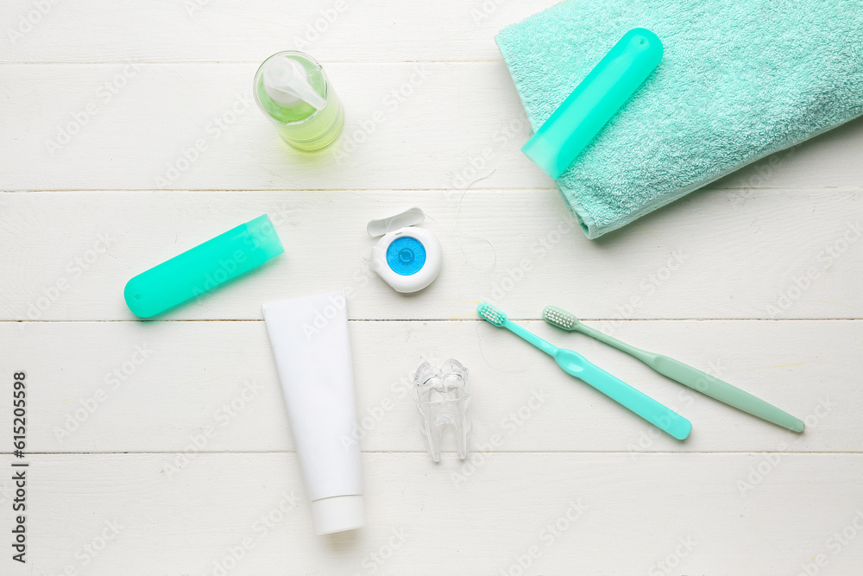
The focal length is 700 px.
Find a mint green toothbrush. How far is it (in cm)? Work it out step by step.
Position in the image: (679, 373)
Edges: (542, 311), (801, 427)
Size in the image = √((801 − 542)² + (427 − 311)²) = 284 px
True size ≈ 18.1 cm
Distance from the camera = focal length × true size / size in the image = 700 × 18.1 / 284 = 44.6 cm
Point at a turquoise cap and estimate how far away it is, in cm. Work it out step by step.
Position in the image: (203, 268)
Edges: (127, 304), (275, 231)
Size in the image = √((275 − 127)² + (304 − 231)²) = 165 px
True size ≈ 10.7 cm
Distance from the camera = focal length × true size / size in the image = 700 × 10.7 / 165 = 45.4 cm
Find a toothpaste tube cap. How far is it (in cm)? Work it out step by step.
Position in the image: (338, 514)
Edges: (312, 517), (365, 510)
Size in the image = √((365 − 312)² + (517 − 510)²) = 53 px
True size ≈ 3.3 cm
Distance from the camera = focal length × true size / size in the image = 700 × 3.3 / 53 = 43.6 cm
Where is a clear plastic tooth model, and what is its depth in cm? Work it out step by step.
Position in the image: (444, 404)
Edges: (439, 460), (441, 364)
Size in the image = √((441 − 439)² + (460 − 364)²) = 96 px
True size ≈ 6.1 cm
Distance from the camera = focal length × true size / size in the image = 700 × 6.1 / 96 = 44.5 cm
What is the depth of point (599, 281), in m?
0.456
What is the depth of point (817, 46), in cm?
42.0
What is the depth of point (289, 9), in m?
0.475
